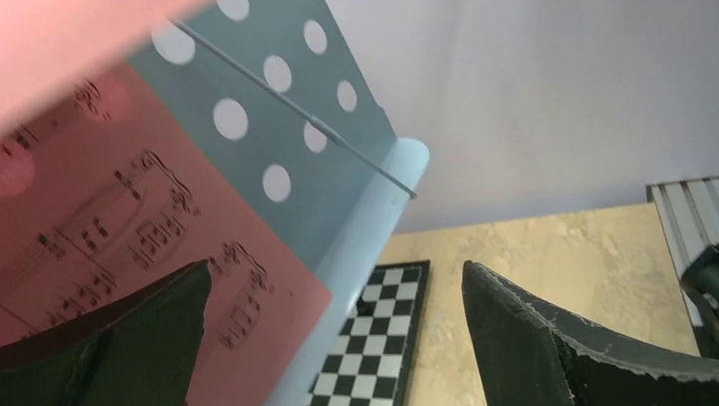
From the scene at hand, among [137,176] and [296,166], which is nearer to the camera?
[137,176]

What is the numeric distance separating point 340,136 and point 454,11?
434 millimetres

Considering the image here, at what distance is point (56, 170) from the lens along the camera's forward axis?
153 mm

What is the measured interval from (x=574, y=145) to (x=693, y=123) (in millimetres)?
161

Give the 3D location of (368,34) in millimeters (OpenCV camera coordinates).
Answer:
(15, -265, 670)

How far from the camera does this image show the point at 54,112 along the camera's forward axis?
0.152 m

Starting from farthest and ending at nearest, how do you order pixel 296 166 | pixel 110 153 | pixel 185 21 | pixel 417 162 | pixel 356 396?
pixel 356 396
pixel 417 162
pixel 296 166
pixel 185 21
pixel 110 153

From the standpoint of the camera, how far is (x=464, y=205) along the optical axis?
861mm

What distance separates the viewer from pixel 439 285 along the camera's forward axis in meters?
0.771

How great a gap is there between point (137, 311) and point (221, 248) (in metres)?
0.105

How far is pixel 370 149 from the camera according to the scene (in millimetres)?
304

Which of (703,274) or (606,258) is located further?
(606,258)

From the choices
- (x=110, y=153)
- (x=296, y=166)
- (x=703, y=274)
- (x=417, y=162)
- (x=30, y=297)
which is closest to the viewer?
(x=30, y=297)

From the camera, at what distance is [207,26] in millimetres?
203

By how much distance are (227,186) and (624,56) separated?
0.611 metres

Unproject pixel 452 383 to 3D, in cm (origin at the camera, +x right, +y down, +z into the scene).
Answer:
(13.6, 26.2, 62.3)

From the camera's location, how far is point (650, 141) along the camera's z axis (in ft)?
2.188

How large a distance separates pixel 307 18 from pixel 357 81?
56 millimetres

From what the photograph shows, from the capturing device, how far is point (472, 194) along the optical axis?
835 mm

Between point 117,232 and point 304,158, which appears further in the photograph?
point 304,158

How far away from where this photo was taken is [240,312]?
0.205m

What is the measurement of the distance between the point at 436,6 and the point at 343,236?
0.475 meters

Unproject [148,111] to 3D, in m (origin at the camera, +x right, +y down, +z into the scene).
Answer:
(-0.089, -0.039, 0.179)
